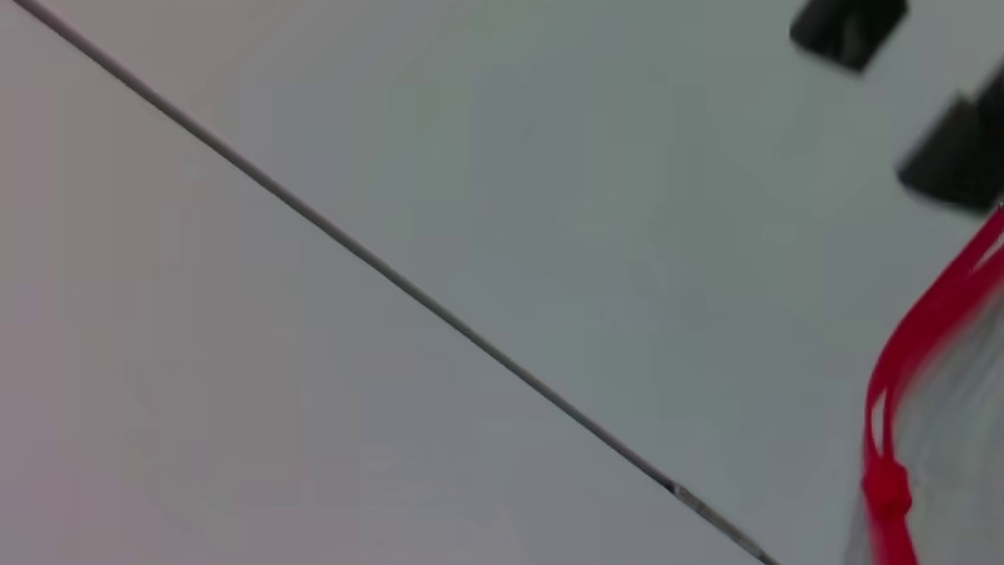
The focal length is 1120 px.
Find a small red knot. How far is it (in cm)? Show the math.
Position in the image: (885, 484)
Opposite edges: (881, 457), (892, 520)
Size in the image = √((892 − 881)² + (520 − 457)²) = 64 px
Real size ≈ 2.4 cm
Depth = focal length × real size / size in the image = 1120 × 2.4 / 64 = 42.0 cm
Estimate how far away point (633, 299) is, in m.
0.408
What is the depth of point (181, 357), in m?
0.317
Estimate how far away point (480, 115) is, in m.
0.385
